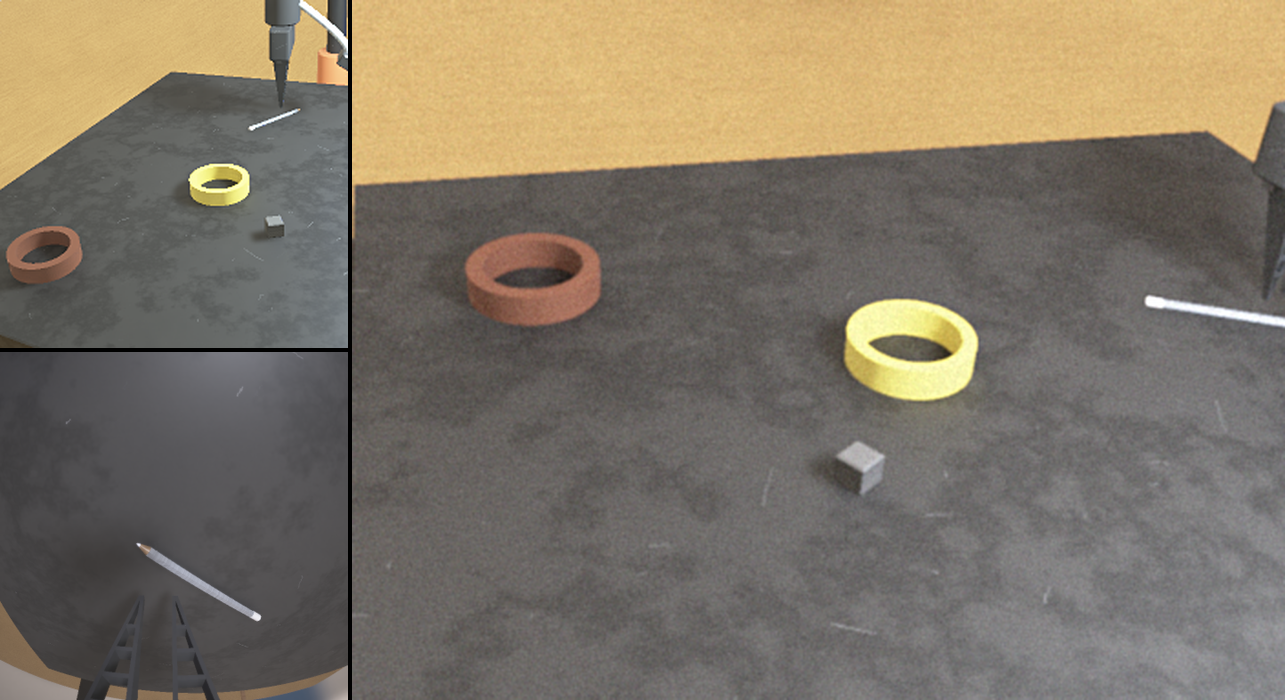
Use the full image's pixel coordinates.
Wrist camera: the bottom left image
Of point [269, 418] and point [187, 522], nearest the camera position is point [269, 418].
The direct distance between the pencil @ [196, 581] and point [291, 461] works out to 10.0 centimetres.
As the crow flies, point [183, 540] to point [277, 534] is 6.3 centimetres.
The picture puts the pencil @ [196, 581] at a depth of 14.2 centimetres.
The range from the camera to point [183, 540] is 13.1 centimetres.
